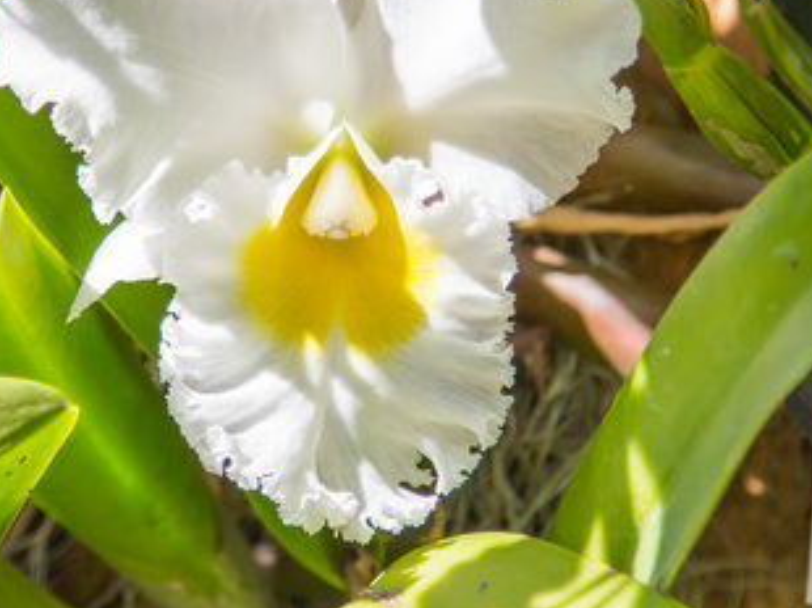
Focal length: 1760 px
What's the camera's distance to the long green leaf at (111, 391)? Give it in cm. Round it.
About 42 cm.

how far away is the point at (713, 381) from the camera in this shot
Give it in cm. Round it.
About 35 cm.

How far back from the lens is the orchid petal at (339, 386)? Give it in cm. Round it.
About 37 cm.

